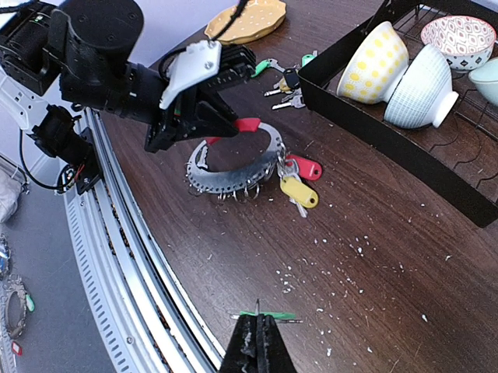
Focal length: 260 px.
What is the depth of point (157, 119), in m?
0.25
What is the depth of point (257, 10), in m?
0.54
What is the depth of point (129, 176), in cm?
42.3
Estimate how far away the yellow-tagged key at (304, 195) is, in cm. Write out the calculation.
Real size ~ 5.3 cm
Endpoints: (281, 179), (317, 204)
Size in the image = sqrt((317 - 281)**2 + (204 - 179)**2) = 44 px
Depth = focal length * real size / size in the image = 260 * 5.3 / 44 = 31.3 cm
